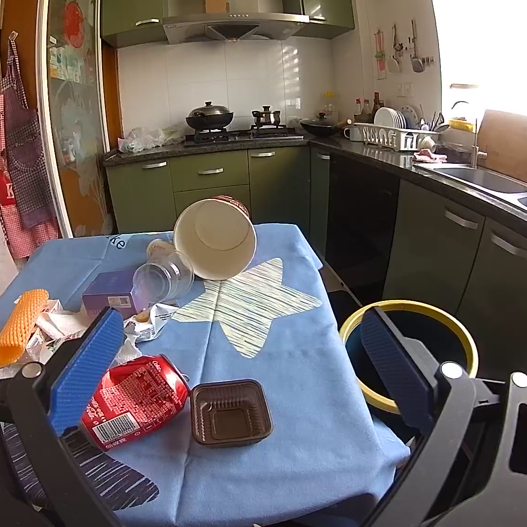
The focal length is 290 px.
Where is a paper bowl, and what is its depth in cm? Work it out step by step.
Position in the image: (214, 230)
Opposite edges: (200, 200), (229, 278)
Size in pixels = sqrt((229 - 200)^2 + (278 - 200)^2) = 83 px
True size: about 13.5 cm
Depth = focal length * true size / size in pixels = 290 * 13.5 / 83 = 47.2 cm
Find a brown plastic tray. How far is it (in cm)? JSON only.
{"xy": [230, 412], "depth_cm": 24.5}
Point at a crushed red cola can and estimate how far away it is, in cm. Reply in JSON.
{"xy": [139, 395], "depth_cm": 21.7}
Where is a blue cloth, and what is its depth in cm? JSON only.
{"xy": [326, 454], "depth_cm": 18.9}
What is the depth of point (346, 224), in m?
1.384
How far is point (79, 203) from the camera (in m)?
1.241
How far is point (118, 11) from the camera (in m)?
1.327
